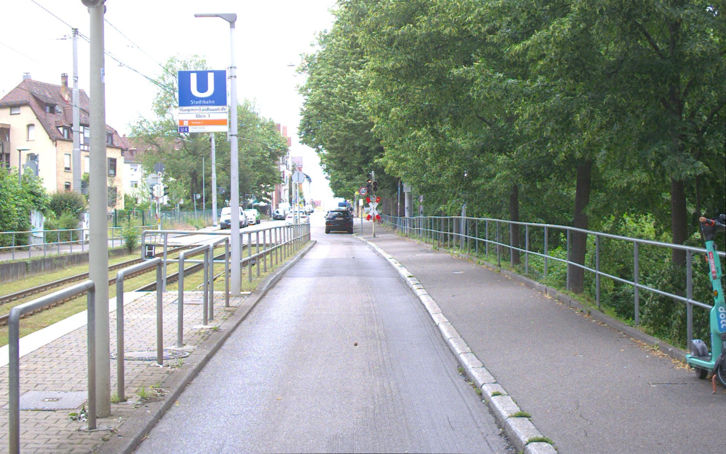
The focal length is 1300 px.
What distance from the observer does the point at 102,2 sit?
8.43 meters

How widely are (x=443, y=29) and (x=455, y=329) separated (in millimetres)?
7390

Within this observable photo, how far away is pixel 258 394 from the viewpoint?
33.8ft

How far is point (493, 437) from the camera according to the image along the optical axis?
8.70 metres

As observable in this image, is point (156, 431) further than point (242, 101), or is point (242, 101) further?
point (242, 101)

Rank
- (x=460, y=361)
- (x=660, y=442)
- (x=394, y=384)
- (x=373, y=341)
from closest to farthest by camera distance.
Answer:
(x=660, y=442), (x=394, y=384), (x=460, y=361), (x=373, y=341)

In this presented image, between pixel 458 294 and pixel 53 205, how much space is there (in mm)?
36042

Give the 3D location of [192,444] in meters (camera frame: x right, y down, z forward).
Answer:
(-1.07, 1.41, 8.25)

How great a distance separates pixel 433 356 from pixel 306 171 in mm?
52721

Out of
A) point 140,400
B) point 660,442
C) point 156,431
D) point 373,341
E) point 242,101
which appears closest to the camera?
point 660,442

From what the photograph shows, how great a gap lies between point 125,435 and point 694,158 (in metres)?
9.00

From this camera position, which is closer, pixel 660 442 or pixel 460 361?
pixel 660 442

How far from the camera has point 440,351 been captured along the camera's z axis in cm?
1332

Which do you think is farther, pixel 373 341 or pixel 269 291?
pixel 269 291

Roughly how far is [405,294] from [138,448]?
12600 millimetres

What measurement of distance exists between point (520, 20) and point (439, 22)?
667 cm

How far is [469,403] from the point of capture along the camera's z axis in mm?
10005

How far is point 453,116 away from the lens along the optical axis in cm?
2283

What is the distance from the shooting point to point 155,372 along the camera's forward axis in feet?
36.2

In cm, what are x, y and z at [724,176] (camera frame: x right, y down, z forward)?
(406, -51, 1445)

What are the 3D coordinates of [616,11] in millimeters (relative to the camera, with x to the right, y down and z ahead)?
(2479, -2037, 12575)

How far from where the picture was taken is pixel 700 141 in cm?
1631

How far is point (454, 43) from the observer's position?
21.9 meters
